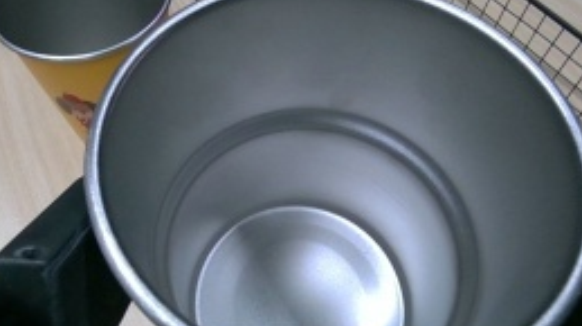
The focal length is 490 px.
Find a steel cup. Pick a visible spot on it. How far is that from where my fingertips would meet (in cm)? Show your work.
Where the fingertips would meet: pixel (309, 183), depth ≈ 11.2 cm
Steel cup: pixel (347, 198), depth ≈ 13.5 cm
Forward = object depth − fingertip depth = 13.5 − 11.2 = 2.3 cm
Right of the fingertips ≈ 1.2 cm
Down from the fingertips ≈ 0.6 cm
Distance = √(forward² + right² + down²) = √(2.3² + 1.2² + 0.6²) = 2.7 cm
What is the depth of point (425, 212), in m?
0.116
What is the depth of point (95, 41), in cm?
29.3
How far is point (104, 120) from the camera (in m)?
0.075
